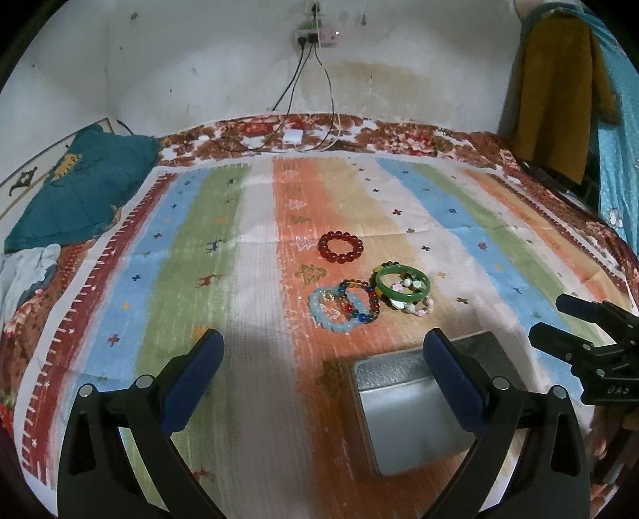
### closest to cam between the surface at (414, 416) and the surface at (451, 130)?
the surface at (414, 416)

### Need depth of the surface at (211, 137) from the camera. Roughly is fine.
79 cm

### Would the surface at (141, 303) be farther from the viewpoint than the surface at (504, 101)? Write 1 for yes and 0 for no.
0

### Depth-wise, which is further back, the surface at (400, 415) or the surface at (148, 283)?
the surface at (148, 283)

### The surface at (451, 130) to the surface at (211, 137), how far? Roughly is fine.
113 cm

